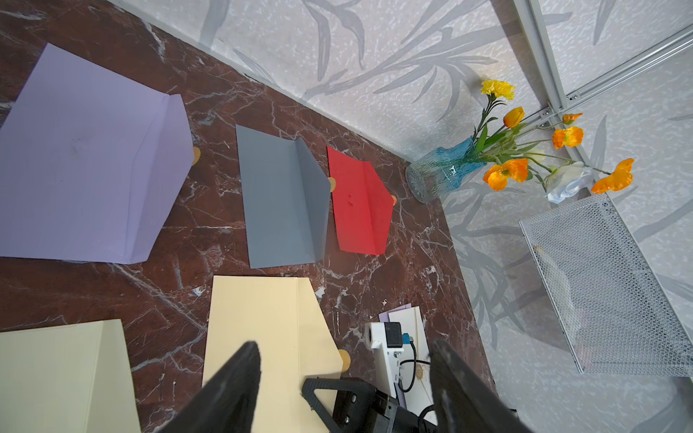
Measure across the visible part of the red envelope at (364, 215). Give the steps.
Real size ≈ 21.6 cm
Endpoints: (359, 160), (368, 254)
Size in pixels = √((368 − 359)² + (254 − 160)²) = 94 px
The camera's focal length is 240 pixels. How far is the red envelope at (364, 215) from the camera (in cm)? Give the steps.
Depth = focal length × real size / size in pixels = 240 × 21.6 / 94 = 55.1 cm
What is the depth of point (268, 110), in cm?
45.2
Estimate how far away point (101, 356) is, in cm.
21.2
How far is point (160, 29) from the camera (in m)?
0.37
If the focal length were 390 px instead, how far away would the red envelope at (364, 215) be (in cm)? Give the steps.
Depth = focal length × real size / size in pixels = 390 × 21.6 / 94 = 89.6 cm
